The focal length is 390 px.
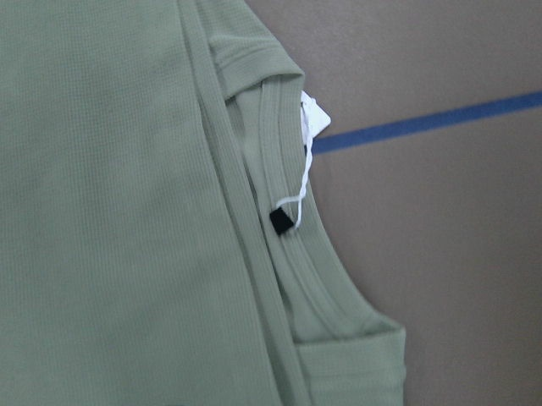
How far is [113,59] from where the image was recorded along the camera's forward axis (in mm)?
245

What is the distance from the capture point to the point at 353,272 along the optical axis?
8.70 inches

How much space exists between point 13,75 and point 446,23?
0.276 metres

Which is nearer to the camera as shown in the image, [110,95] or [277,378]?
[277,378]

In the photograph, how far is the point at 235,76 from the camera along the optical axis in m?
0.240

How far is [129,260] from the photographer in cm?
22.3

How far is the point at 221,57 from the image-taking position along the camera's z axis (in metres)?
0.243

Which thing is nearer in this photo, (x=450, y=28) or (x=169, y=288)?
(x=169, y=288)

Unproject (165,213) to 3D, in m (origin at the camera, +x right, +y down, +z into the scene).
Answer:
(-0.061, 0.007, 0.225)

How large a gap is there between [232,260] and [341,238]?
0.064 m

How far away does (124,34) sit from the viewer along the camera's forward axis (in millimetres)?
248

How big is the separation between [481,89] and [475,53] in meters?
0.024

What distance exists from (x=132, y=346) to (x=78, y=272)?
0.170ft

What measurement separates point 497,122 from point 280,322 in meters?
0.176

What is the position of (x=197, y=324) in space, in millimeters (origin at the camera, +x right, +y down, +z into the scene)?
(-41, 68, 217)

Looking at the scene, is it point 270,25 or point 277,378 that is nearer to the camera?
point 277,378

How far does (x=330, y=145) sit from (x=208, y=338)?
131 millimetres

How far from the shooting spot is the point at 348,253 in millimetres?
223

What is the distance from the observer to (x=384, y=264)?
0.221 metres

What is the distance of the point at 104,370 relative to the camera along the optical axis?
0.700 ft

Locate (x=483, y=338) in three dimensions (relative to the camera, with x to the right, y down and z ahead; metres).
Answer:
(0.116, 0.075, 0.213)
